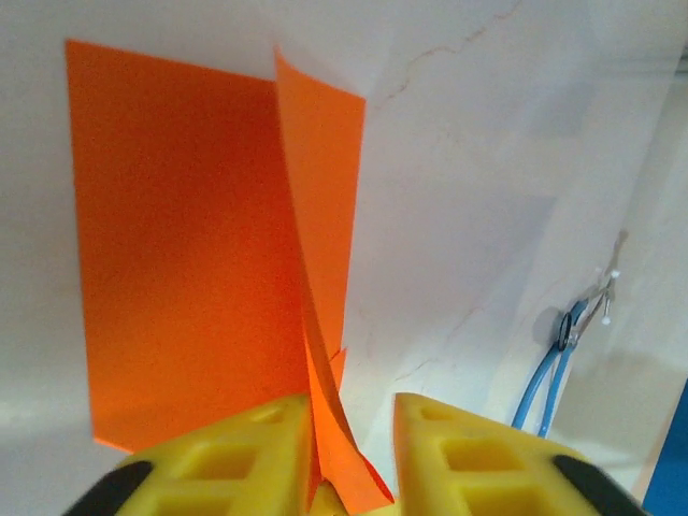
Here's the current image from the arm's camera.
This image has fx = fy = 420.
Where's the paper near (183, 237) relative to you, gripper frame, all three ways? A rough figure will do. Answer in a sentence.
Answer: The displacement from the fingertips to the paper near (183, 237) in the end-effector frame is 47 mm left, 26 mm up and 39 mm forward.
